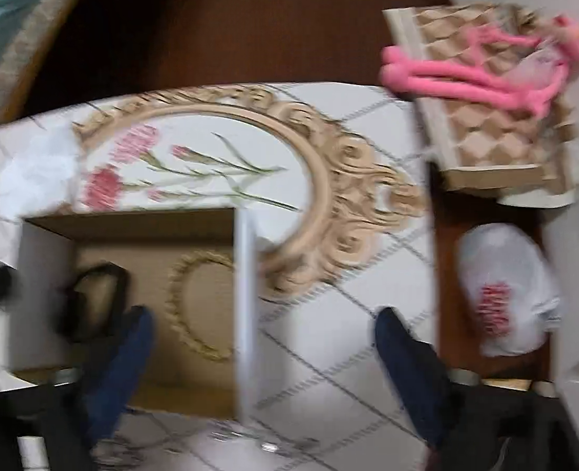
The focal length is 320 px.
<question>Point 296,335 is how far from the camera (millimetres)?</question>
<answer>228mm</answer>
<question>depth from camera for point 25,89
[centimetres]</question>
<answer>42.6cm</answer>
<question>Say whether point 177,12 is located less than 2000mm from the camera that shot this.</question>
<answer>yep</answer>
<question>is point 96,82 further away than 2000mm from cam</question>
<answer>nope</answer>
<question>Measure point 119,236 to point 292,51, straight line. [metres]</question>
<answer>0.824m</answer>
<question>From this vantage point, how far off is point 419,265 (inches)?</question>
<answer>9.3in</answer>
